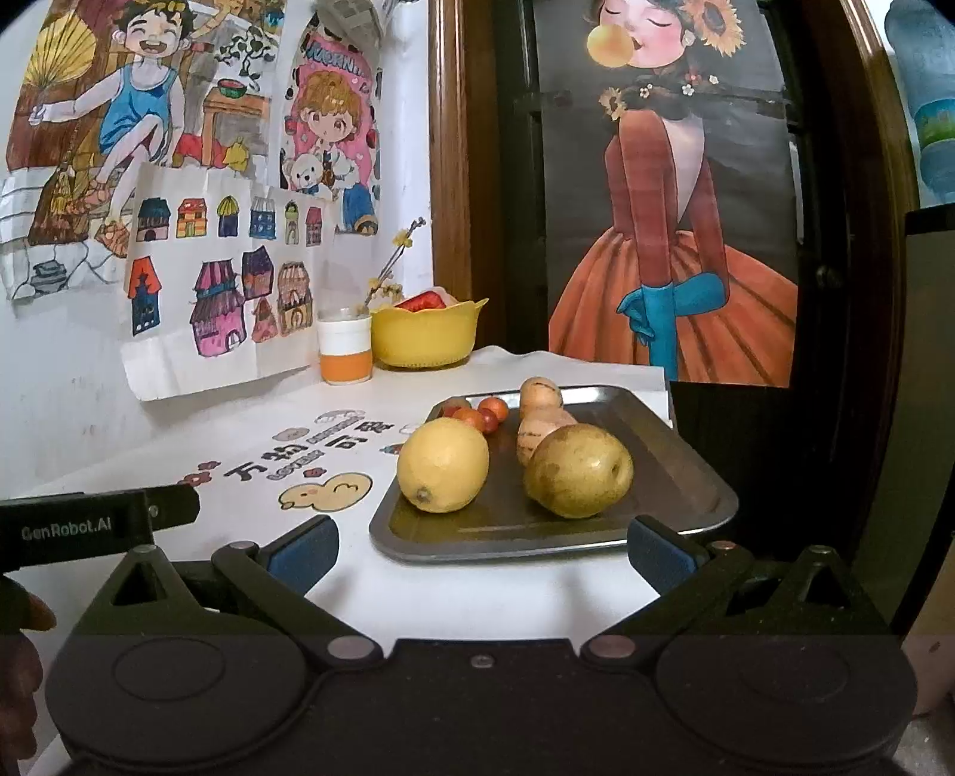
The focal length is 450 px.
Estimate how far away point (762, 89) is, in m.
0.675
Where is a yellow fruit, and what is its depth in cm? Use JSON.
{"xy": [442, 462], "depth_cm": 24.7}
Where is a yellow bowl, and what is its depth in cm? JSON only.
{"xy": [425, 338], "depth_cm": 65.1}
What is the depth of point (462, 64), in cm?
68.7
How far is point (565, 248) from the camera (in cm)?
93.8
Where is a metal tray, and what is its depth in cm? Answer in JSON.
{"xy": [674, 489], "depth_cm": 26.0}
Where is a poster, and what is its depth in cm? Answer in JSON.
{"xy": [674, 235], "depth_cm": 85.6}
